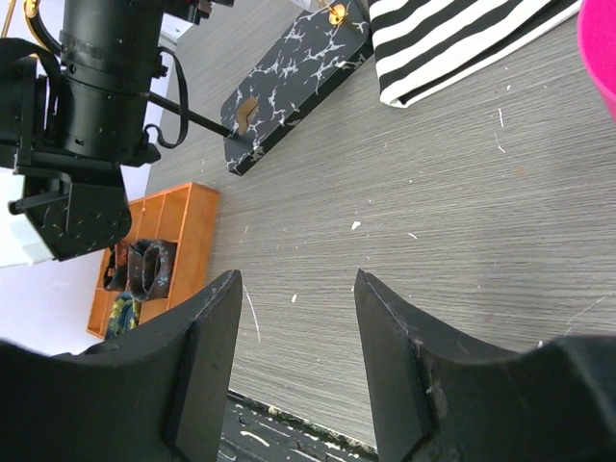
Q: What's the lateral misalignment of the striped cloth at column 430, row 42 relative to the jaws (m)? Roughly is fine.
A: About 0.12 metres right.
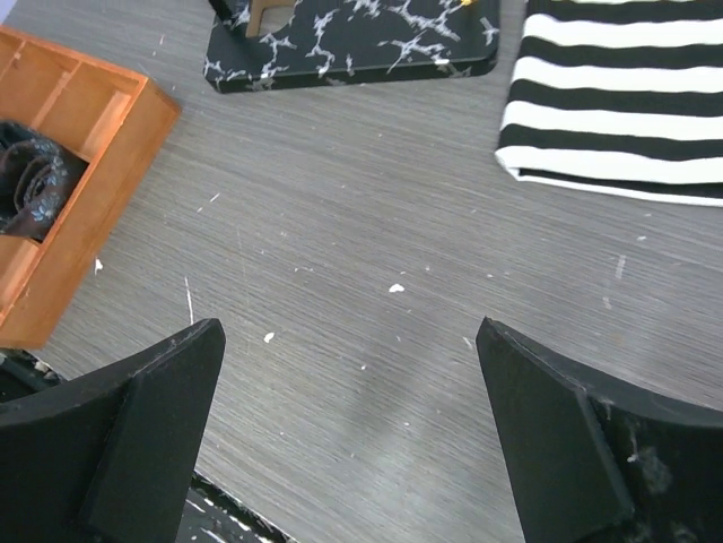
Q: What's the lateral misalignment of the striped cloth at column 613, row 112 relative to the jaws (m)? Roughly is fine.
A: About 0.19 metres right.
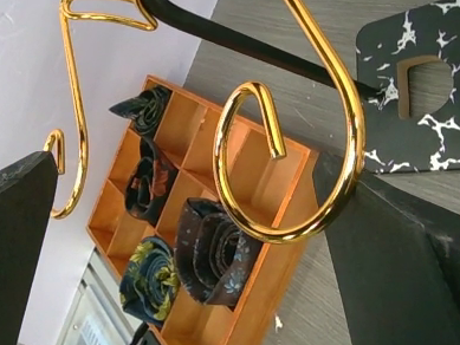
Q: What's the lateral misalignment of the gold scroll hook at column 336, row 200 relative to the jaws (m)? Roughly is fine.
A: About 0.04 metres right.
